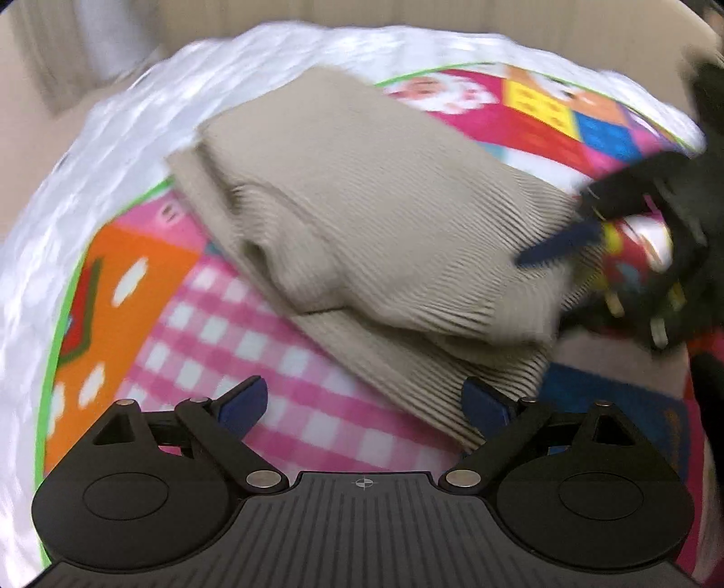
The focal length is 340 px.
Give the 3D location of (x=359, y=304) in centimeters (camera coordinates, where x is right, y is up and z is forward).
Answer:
(-0.2, -0.2, 17.0)

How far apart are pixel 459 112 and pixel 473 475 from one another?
344 mm

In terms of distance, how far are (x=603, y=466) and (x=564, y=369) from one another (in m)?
0.138

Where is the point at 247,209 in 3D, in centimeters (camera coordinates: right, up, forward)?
(-6.9, 5.4, 18.8)

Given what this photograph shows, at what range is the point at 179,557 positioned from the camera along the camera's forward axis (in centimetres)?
3.5

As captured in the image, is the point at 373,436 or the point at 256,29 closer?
the point at 373,436

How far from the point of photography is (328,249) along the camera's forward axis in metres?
0.176

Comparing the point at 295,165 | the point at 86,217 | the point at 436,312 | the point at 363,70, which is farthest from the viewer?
the point at 363,70

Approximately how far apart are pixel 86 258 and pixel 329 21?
64.2 centimetres

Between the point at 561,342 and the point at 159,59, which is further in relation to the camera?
the point at 159,59

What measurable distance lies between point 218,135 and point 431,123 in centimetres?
16.4

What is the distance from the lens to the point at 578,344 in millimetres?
180

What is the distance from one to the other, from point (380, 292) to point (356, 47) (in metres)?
0.482

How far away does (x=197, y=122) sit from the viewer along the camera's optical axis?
315 mm

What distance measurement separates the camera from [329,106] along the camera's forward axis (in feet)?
0.794

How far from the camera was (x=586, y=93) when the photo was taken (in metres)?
0.393

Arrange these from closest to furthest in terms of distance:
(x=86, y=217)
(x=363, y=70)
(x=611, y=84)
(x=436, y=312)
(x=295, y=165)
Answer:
(x=436, y=312) < (x=295, y=165) < (x=86, y=217) < (x=363, y=70) < (x=611, y=84)

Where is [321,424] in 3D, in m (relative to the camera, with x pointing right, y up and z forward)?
(-0.021, -0.062, 0.162)

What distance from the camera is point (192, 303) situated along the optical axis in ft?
0.640

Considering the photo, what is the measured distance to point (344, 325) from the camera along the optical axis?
0.572ft

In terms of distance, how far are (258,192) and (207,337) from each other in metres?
0.091

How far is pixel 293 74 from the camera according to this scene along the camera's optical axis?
369 millimetres
